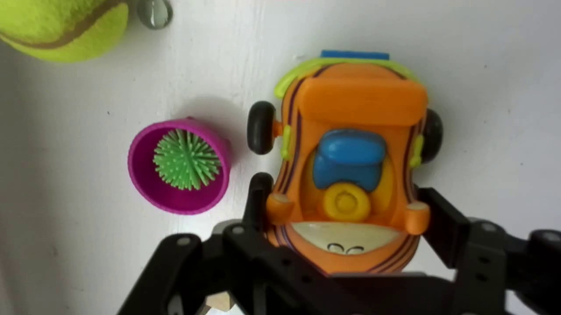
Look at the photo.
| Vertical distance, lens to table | 19 cm |
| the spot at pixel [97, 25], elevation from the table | 4 cm |
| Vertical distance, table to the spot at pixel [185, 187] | 3 cm |
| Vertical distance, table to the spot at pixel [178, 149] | 3 cm |
